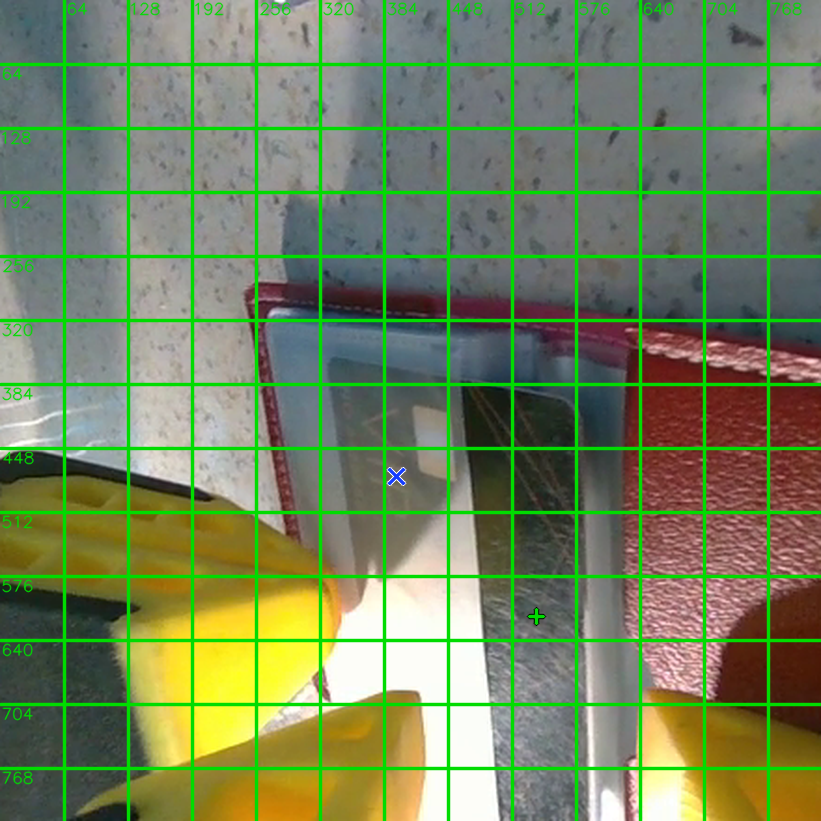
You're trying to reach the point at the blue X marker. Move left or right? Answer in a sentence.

The side of the gripper that the point at the blue X marker is on is the left.

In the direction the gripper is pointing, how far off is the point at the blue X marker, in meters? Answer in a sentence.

Counting only the direction the gripper points, the point at the blue X marker is ahead of the jaw tips by 0.037 metres.

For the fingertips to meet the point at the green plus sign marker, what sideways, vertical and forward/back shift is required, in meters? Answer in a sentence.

Reaching the point at the green plus sign marker means the fingers travel 0.001 metres right, 0.005 metres up and 0.016 metres forward.

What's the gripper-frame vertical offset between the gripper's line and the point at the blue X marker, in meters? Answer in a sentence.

In the gripper frame, the vertical correction needed to align with the point at the blue X marker is 0.016 metres up.

